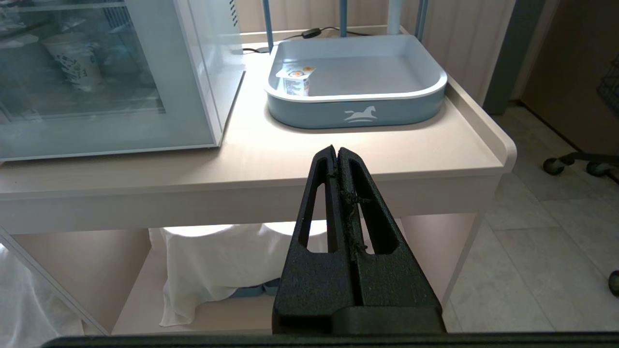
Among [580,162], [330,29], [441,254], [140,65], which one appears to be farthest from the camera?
[580,162]

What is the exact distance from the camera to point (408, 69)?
2.400ft

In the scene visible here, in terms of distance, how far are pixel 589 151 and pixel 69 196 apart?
2431mm

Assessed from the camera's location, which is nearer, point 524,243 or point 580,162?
point 524,243

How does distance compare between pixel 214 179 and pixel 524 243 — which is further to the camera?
pixel 524 243

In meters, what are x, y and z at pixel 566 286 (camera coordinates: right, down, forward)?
(1.051, 0.452, 1.274)

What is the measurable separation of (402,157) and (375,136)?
71 mm

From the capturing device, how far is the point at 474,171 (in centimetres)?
46.0

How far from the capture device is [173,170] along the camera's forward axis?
48.6 centimetres

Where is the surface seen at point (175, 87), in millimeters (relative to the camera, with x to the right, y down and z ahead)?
(-191, -126, 445)

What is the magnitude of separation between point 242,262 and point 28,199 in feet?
1.39

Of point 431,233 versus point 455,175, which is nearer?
point 455,175

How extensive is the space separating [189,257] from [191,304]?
156 mm

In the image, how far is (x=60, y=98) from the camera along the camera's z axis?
1.480 feet

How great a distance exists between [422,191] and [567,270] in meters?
1.30

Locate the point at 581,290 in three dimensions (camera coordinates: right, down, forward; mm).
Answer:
(1106, 464, 1265)

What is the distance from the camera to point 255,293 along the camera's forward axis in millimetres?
839

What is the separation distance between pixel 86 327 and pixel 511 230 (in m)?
1.67

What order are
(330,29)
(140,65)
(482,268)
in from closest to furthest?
(140,65), (330,29), (482,268)

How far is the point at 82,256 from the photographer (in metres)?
0.72

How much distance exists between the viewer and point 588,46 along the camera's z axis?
1.74m

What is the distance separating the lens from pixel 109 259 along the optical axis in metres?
0.80

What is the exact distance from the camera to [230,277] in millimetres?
781
